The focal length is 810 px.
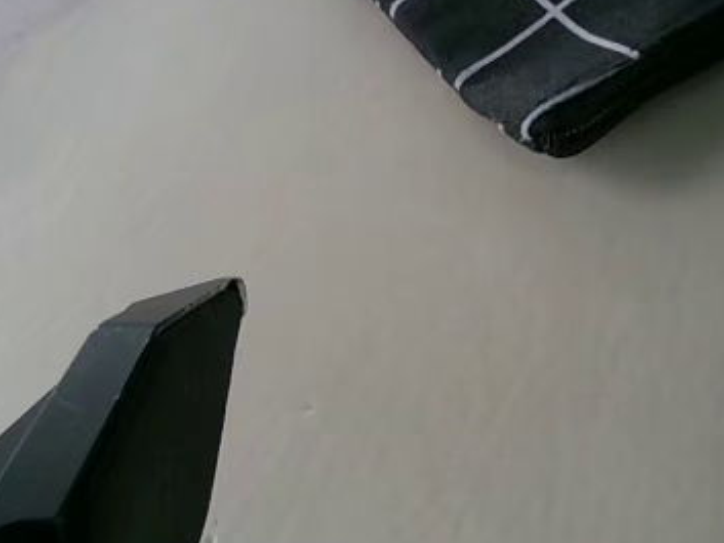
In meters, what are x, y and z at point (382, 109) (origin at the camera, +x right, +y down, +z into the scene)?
(0.006, -0.044, 0.221)

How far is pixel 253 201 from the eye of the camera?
215 mm

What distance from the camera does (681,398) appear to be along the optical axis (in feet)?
0.498

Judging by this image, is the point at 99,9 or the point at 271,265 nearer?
the point at 271,265

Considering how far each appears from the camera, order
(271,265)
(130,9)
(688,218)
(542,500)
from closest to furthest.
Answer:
(542,500) → (688,218) → (271,265) → (130,9)

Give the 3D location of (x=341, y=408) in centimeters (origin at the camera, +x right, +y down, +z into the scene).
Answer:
(-0.4, 2.9, 17.4)

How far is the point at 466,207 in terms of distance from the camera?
0.635ft

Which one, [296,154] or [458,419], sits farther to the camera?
[296,154]

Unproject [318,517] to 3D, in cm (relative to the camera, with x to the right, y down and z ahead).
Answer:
(-0.8, 4.9, 16.2)

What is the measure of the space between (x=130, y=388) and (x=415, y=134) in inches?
5.93

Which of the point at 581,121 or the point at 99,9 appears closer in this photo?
the point at 581,121

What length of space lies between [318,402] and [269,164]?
0.074 m

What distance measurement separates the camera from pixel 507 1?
205 millimetres

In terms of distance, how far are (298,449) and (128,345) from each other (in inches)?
3.89

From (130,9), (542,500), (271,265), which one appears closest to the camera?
(542,500)

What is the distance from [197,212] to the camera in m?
0.219

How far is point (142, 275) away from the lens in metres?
0.212

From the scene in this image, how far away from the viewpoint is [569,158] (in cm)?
19.2

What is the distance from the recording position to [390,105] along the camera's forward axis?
0.220 meters

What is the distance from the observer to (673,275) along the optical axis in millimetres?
167

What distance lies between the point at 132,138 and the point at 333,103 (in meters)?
0.061

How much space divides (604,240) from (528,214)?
0.020m

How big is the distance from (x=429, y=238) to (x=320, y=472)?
60mm
